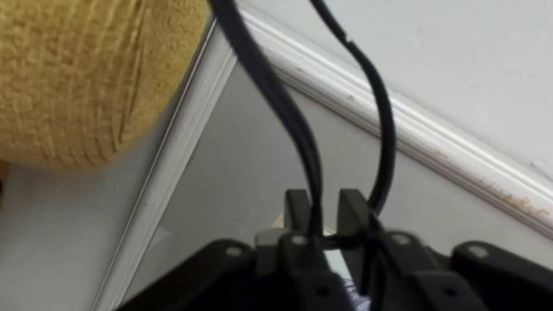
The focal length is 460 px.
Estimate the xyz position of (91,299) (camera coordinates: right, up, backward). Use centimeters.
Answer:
(-20.7, -16.2, -49.8)

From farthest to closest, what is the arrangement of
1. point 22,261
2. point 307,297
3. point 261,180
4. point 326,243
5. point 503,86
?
1. point 22,261
2. point 261,180
3. point 503,86
4. point 326,243
5. point 307,297

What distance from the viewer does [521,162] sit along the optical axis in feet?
1.059

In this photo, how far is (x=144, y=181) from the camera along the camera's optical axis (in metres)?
0.404

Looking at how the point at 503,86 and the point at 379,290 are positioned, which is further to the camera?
the point at 503,86

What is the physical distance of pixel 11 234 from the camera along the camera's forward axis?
47.5 centimetres

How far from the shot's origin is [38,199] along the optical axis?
443 mm

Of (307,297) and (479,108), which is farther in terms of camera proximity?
(479,108)

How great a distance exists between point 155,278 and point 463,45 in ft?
1.116

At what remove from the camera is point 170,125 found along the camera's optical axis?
0.362 meters

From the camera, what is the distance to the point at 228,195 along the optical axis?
38.5 cm

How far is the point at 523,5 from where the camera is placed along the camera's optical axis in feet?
0.943

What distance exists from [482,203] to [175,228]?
25.2 centimetres

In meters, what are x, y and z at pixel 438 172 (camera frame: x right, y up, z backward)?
(0.111, -0.012, -0.330)

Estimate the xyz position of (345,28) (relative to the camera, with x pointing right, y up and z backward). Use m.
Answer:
(0.045, 0.084, -0.315)

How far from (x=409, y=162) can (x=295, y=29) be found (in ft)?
0.401

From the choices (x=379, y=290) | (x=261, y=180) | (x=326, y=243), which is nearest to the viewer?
(x=379, y=290)

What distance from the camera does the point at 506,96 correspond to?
310 millimetres

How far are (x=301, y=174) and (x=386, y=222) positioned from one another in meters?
0.074

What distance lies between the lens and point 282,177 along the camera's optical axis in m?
0.364

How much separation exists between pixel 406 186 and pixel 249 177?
0.119 meters

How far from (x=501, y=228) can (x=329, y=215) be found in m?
0.120

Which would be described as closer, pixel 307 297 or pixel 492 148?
pixel 307 297
